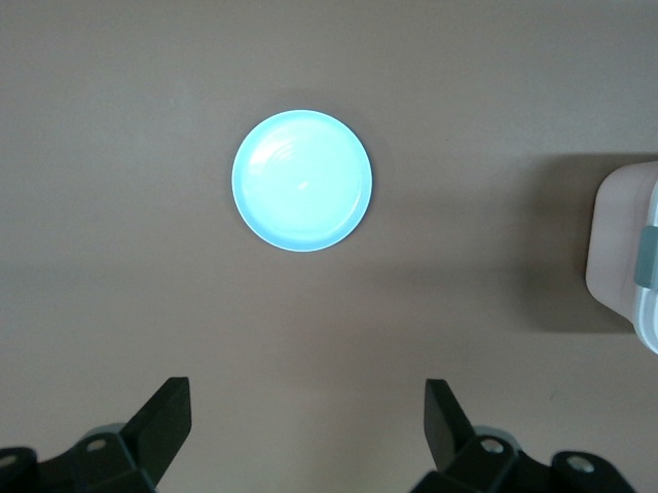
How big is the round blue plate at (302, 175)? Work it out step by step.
True size ≈ 18.6 cm
Edges: (302, 110), (302, 251)
Size in pixels = 251 − 110 = 141 px
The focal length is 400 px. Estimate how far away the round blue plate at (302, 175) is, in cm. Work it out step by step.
Distance = focal length × true size / size in pixels = 400 × 18.6 / 141 = 52.8 cm
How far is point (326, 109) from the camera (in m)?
0.527
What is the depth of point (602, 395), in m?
0.601
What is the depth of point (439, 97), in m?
0.521
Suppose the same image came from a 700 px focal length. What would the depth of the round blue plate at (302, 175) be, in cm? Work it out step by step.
Distance = focal length × true size / size in pixels = 700 × 18.6 / 141 = 92.3 cm
